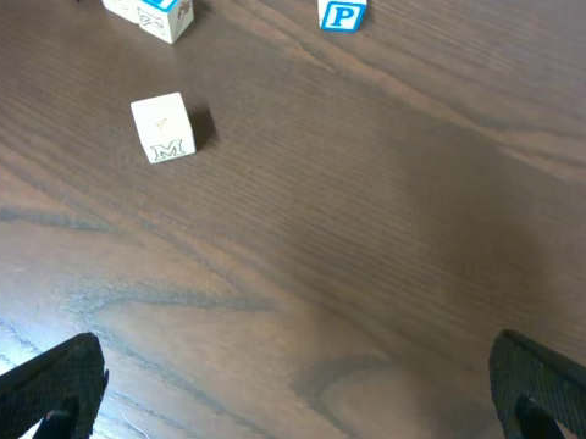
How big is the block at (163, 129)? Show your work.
True size ~ 3.8 cm
Edges: (156, 98), (171, 158)
Size in pixels = sqrt((171 - 156)**2 + (158 - 98)**2) = 62 px
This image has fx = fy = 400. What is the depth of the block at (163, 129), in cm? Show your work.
Depth = focal length * true size / size in pixels = 400 * 3.8 / 62 = 24.5 cm
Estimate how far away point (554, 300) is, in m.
0.273
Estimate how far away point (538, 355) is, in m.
0.077
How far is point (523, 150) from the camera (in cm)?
30.6
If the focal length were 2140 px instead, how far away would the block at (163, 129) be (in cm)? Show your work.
Depth = focal length * true size / size in pixels = 2140 * 3.8 / 62 = 131.2 cm
